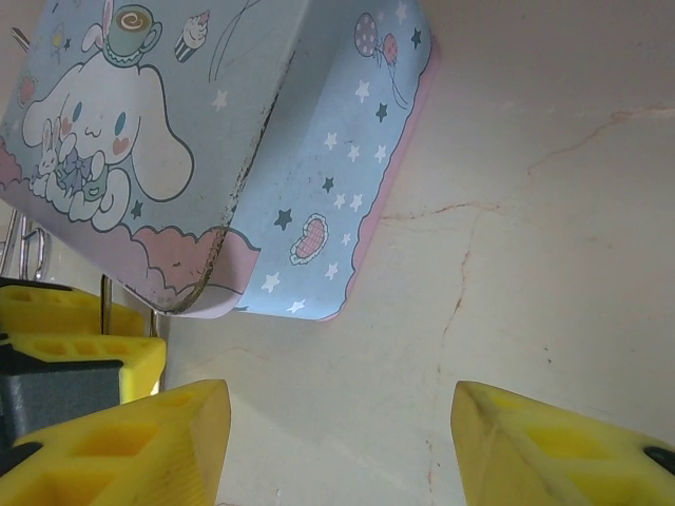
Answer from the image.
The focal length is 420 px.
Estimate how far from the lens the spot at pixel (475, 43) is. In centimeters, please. Around 15.5 cm.
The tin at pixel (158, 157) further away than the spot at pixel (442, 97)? no
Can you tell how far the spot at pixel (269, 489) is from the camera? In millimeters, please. 165 mm from the camera.
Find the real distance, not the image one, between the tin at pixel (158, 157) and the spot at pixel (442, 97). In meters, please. approx 0.105 m
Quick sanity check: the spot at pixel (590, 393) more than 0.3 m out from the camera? no
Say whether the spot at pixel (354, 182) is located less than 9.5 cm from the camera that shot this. no
